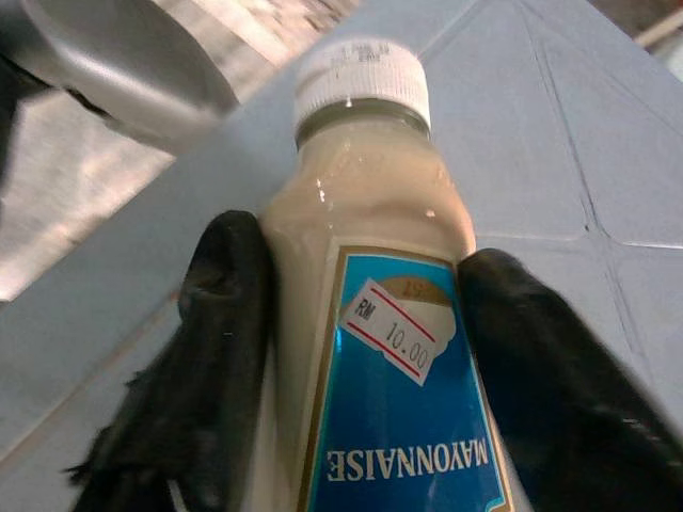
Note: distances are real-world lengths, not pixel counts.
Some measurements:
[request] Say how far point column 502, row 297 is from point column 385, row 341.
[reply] 24mm
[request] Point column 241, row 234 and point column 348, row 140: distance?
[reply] 33mm
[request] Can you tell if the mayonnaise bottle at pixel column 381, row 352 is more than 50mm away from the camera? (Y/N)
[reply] Y
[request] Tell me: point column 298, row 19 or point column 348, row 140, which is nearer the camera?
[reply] Point column 348, row 140
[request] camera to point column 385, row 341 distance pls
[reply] 80mm
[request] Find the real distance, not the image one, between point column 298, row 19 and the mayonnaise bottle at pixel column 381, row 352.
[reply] 1027mm
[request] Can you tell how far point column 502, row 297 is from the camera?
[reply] 83mm
